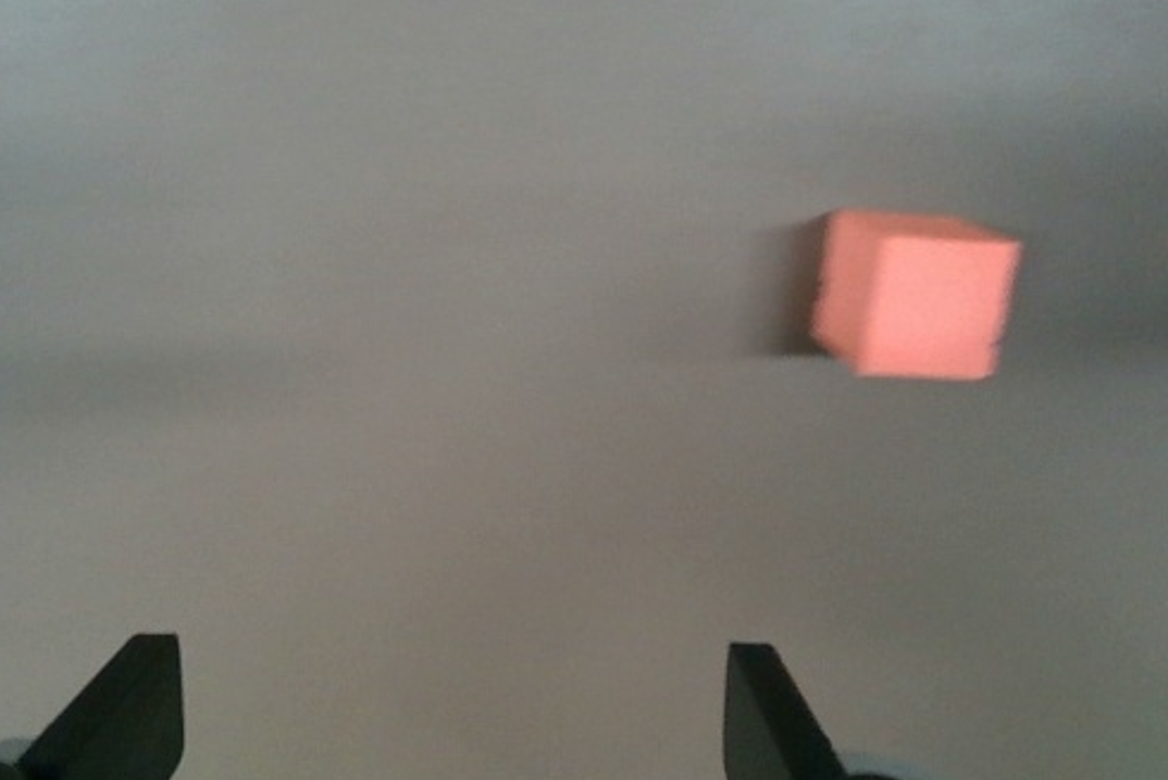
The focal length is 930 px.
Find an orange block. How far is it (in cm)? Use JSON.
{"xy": [916, 292], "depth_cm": 39.2}
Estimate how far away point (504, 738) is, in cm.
53.3
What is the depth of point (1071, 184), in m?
0.442
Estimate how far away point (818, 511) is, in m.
0.493
